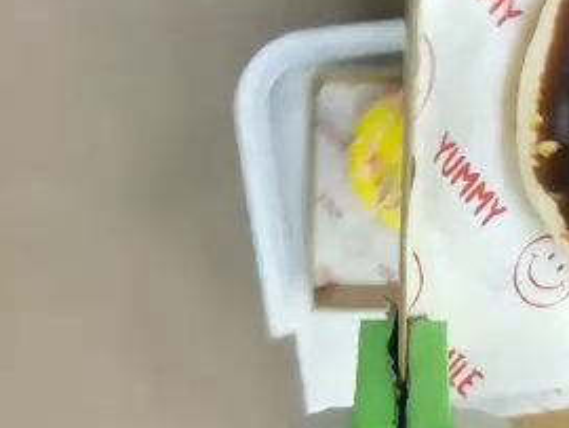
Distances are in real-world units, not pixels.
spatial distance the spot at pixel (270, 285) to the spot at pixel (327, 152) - 9 cm.
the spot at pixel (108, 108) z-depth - 47 cm.
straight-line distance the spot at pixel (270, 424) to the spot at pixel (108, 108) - 23 cm.
